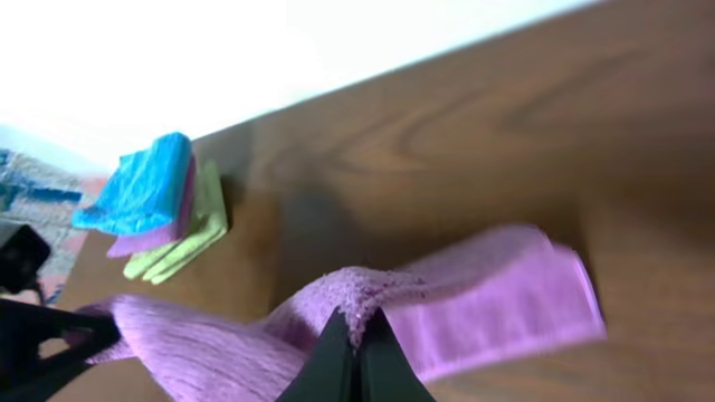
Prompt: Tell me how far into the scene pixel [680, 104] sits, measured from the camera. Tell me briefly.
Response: About 23.5 centimeters from the camera.

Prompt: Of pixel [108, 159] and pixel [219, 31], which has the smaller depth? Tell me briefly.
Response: Pixel [219, 31] is closer.

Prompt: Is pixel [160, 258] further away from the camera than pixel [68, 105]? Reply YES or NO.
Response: NO.

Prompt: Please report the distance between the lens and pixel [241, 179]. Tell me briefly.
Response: Approximately 51.9 centimeters.

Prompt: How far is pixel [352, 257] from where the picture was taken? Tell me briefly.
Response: Depth: 34.6 centimeters.

